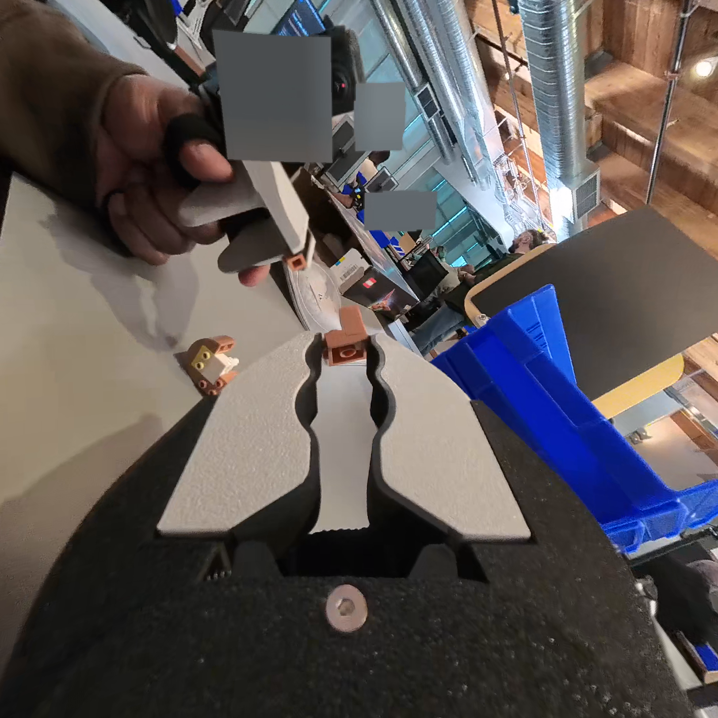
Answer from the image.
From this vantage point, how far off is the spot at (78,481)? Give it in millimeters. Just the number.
133
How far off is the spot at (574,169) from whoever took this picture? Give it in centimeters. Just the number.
394.0
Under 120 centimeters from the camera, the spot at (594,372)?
yes
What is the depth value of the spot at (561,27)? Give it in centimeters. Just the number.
265.8
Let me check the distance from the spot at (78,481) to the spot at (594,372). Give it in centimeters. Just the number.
73.1
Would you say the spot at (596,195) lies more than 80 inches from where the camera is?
yes
